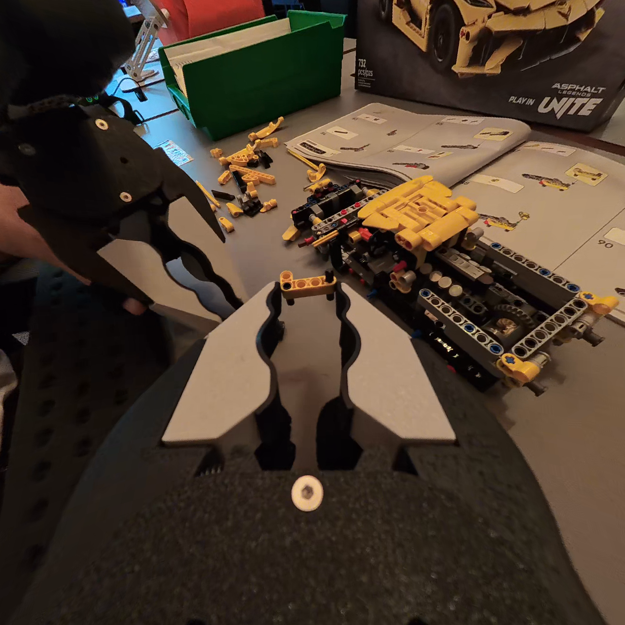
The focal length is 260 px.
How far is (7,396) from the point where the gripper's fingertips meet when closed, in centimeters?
28.4

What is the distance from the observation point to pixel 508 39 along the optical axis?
12.47 inches

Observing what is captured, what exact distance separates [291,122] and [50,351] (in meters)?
0.475

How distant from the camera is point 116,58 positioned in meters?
0.097

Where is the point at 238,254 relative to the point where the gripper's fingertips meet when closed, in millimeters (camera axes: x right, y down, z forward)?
(-77, -46, 124)

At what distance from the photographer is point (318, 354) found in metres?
0.196

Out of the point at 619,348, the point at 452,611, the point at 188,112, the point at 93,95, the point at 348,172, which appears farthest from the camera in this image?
the point at 188,112

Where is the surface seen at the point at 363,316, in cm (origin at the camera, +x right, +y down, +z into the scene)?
(2.0, 0.2, 10.5)

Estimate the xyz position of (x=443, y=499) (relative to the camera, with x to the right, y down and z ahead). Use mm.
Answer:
(24, 35, 49)

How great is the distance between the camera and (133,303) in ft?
0.582

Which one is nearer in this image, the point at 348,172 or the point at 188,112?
the point at 348,172

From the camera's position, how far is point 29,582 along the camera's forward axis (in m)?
0.123

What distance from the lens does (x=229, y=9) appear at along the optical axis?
74.4 centimetres

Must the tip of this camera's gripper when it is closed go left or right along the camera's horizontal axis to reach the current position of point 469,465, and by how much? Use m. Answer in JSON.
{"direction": "right", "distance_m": 0.035}

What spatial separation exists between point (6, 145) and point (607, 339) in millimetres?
360

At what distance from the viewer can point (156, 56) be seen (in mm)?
983

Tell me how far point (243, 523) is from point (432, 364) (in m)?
0.066

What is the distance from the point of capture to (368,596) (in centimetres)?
3.8

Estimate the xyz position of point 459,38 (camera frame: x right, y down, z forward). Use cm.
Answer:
(19.6, -36.6, 35.0)

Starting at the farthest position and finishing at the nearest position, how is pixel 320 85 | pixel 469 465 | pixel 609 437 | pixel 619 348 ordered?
pixel 320 85, pixel 619 348, pixel 609 437, pixel 469 465

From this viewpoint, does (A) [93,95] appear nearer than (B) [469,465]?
No

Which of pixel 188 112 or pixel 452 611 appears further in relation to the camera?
pixel 188 112

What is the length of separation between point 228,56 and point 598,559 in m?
0.606

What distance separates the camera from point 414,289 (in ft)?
0.617

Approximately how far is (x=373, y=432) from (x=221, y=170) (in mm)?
434

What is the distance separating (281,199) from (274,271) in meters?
0.124

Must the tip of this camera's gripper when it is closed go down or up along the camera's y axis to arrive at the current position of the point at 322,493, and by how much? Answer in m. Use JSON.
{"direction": "down", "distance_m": 0.050}
